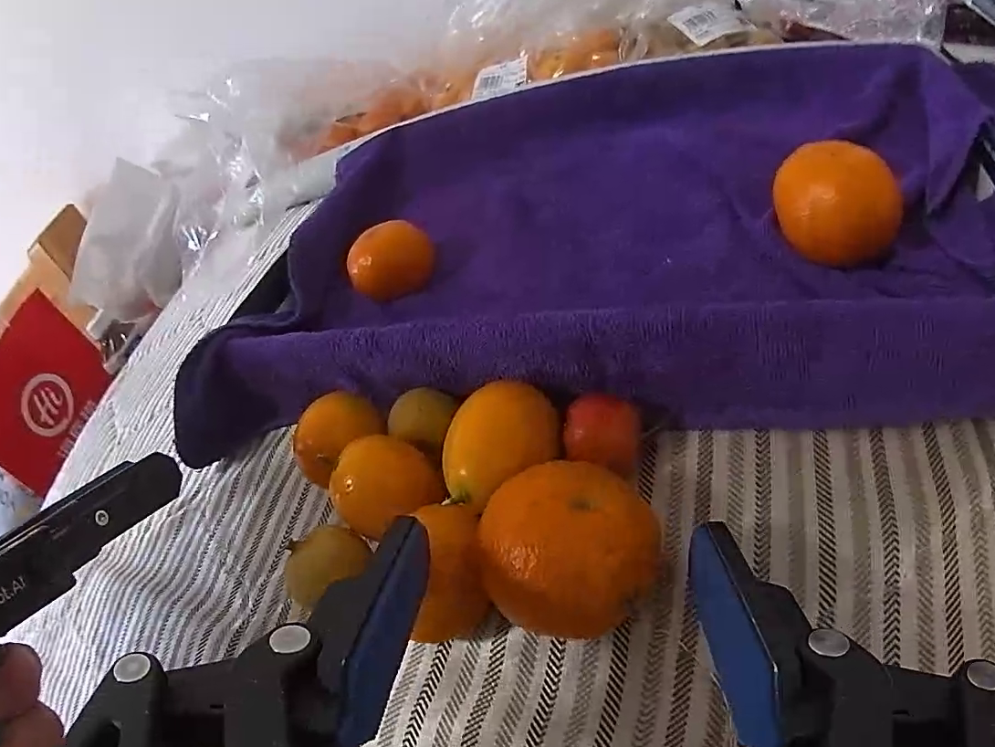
Can you tell me which is farther away, the purple towel or the orange seen at x=571, y=542?
Answer:
the purple towel
The orange seen at x=571, y=542 and the purple towel seen at x=612, y=250: distance? Roughly is fine. Don't use digits.
Answer:
five inches
0.63 inches of clearance, enough for the orange seen at x=571, y=542? Yes or no?
Answer:
no
